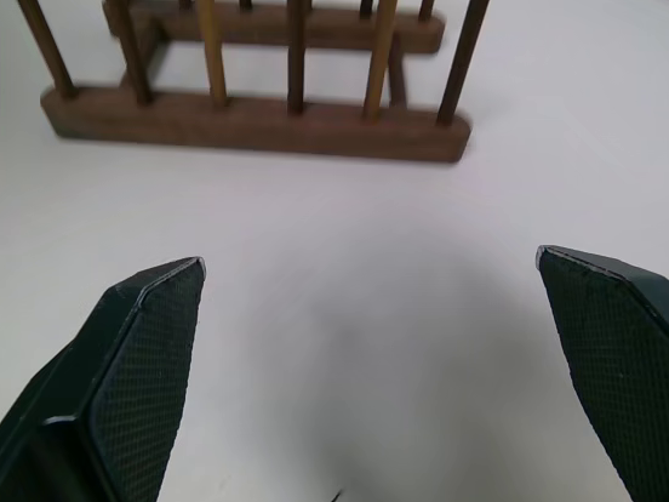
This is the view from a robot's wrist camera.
what's the real distance point (109, 338) to point (364, 280)
About 124 millimetres

Point to the rack, then give the depth in millimeters.
(259, 121), 222 millimetres

What is the direct line distance between point (246, 104) and point (319, 104)?
About 35 millimetres

